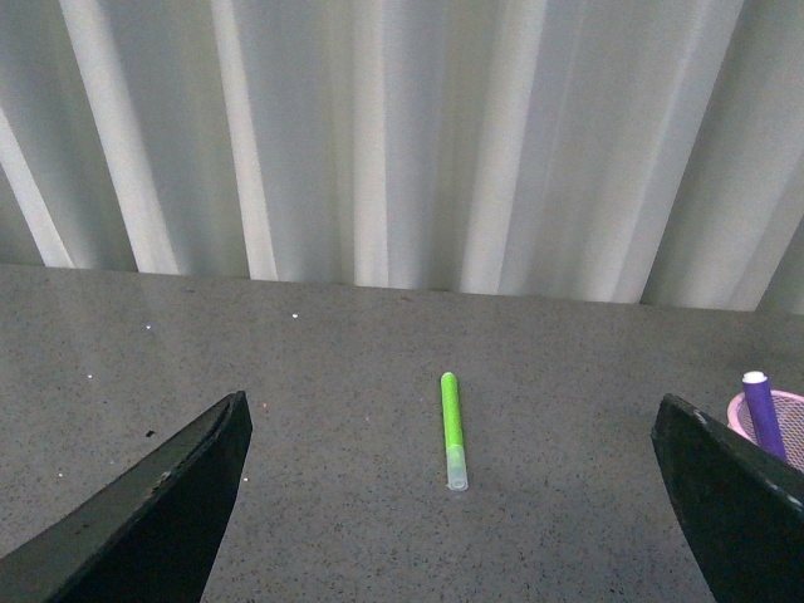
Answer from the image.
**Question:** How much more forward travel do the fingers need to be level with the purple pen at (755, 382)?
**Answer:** Approx. 8.2 inches.

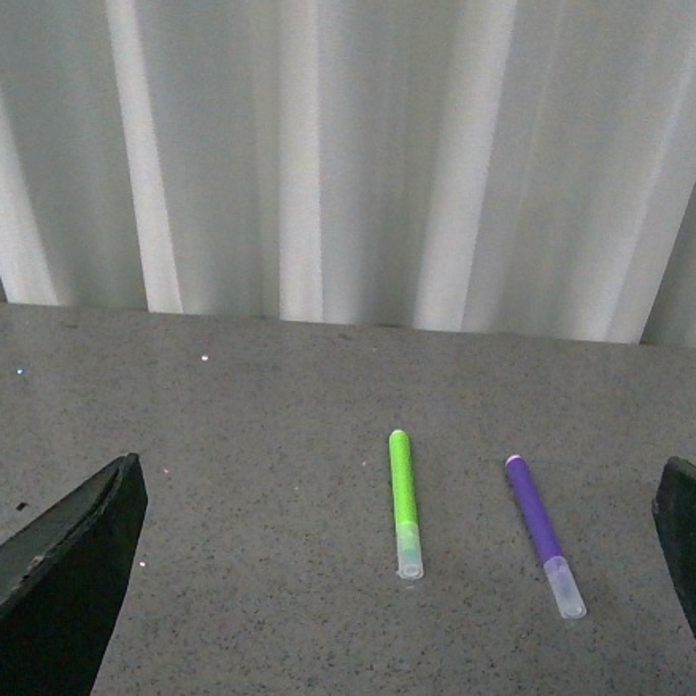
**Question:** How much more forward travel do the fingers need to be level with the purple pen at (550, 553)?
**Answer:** Approx. 8.5 inches.

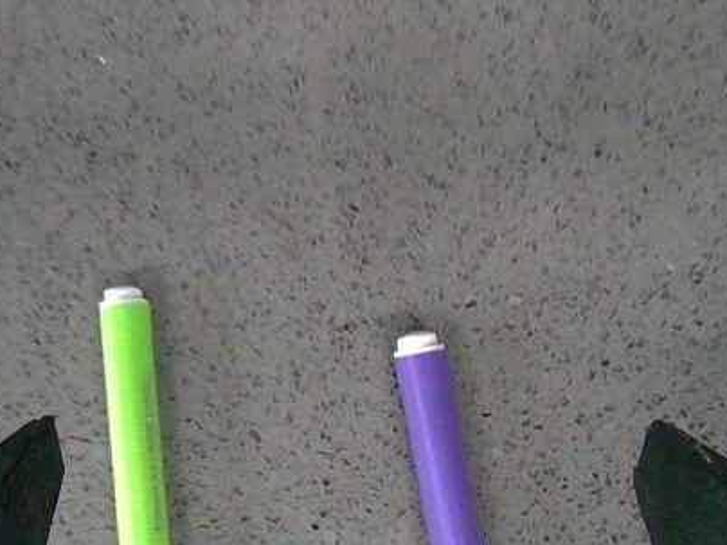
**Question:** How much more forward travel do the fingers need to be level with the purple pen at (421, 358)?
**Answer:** Approx. 3.8 inches.

